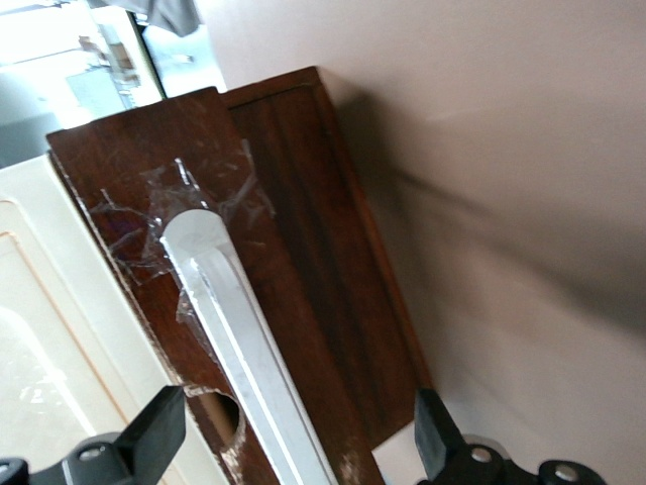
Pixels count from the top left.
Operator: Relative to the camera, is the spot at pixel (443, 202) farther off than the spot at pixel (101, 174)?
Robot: yes
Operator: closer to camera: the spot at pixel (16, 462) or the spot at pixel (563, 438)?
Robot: the spot at pixel (16, 462)
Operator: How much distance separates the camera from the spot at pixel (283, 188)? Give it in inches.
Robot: ~12.8 inches
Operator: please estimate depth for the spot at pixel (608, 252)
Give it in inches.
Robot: ~7.0 inches
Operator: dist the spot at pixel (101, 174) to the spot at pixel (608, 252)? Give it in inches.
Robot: ~9.3 inches
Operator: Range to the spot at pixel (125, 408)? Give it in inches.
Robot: ~11.7 inches
